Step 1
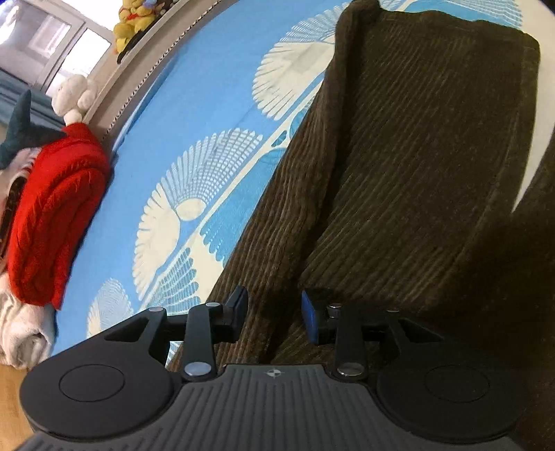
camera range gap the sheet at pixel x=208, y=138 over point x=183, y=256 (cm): 5.2
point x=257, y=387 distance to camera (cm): 5.2
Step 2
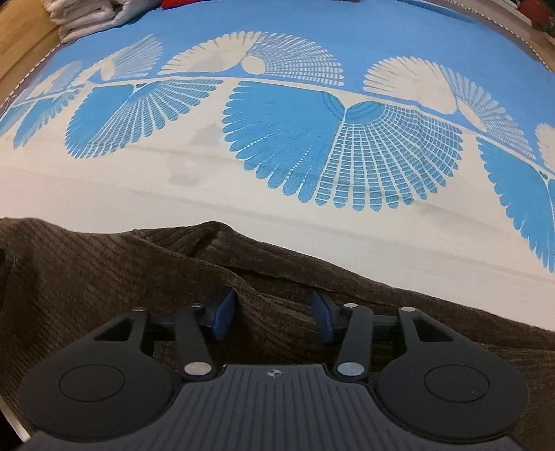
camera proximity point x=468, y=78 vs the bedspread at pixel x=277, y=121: bedspread at pixel x=277, y=121
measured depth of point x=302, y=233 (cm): 21.2
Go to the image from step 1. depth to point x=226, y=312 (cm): 9.9
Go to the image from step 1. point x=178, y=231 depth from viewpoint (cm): 30.9
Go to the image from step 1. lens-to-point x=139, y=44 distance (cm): 72.2
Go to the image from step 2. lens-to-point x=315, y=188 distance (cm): 22.9
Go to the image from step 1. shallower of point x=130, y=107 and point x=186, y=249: point x=186, y=249
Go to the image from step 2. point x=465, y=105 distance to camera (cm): 27.5
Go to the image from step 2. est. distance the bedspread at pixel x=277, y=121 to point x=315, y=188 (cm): 9.6
